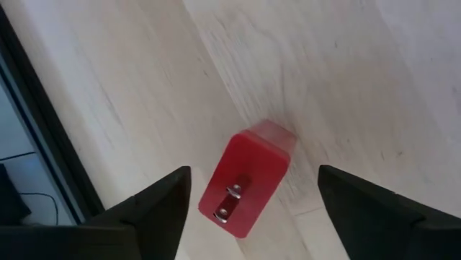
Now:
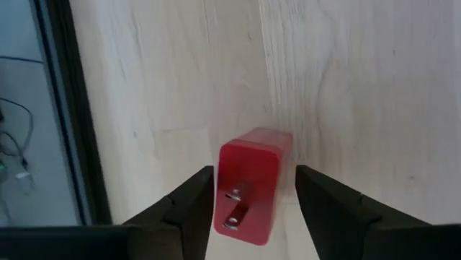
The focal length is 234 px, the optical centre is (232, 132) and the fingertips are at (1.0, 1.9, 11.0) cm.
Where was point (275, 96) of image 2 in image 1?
[247, 118]
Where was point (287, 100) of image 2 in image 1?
[258, 118]
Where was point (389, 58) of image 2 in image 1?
[335, 53]
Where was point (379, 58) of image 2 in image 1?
[326, 55]
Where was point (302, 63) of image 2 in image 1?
[260, 82]
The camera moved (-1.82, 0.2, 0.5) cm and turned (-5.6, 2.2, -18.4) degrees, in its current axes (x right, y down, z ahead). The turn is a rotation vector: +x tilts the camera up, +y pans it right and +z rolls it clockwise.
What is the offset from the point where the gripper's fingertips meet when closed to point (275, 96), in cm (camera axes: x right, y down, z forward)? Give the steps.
Same point in image 1: (247, 118)
Lens distortion: small
With the camera's turn undone = (247, 118) rotated by (5.6, -2.2, 18.4) degrees = (246, 99)
Parallax in x = 246 - 275 = -29 px
Pixels from centre = 246 - 232 = 14 px
Depth = (focal length * move right - pixels from centre * move ahead) / parallax = (234 * (-1.82) - 14 * 0.5) / (-29) = (-425.88 - 7) / (-29) = -432.88 / (-29) = 14.9 cm
Right of the camera = (x - centre x) * depth / focal length = (275 - 232) * 14.9 / 234 = 2.7 cm
Down from the camera = (y - centre y) * depth / focal length = (96 - 132) * 14.9 / 234 = -2.3 cm
Offset = (right, down, depth) - fingertips = (2.7, -2.3, 14.9) - (1.0, 1.9, 11.0) = (1.7, -4.2, 3.9) cm
Between the fingers? no
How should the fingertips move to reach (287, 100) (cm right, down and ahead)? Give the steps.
Same point in image 1: (258, 118)
Lens distortion: small
With the camera's turn undone = (258, 118) rotated by (5.6, -2.2, 18.4) degrees = (256, 103)
Parallax in x = 256 - 287 = -31 px
Pixels from centre = 256 - 232 = 24 px
Depth = (focal length * move right - pixels from centre * move ahead) / parallax = (234 * (-1.82) - 24 * 0.5) / (-31) = (-425.88 - 12) / (-31) = -437.88 / (-31) = 14.1 cm
Right of the camera = (x - centre x) * depth / focal length = (287 - 232) * 14.1 / 234 = 3.3 cm
Down from the camera = (y - centre y) * depth / focal length = (100 - 132) * 14.1 / 234 = -1.9 cm
Offset = (right, down, depth) - fingertips = (3.3, -1.9, 14.1) - (1.0, 1.9, 11.0) = (2.3, -3.8, 3.1) cm
Between the fingers? no
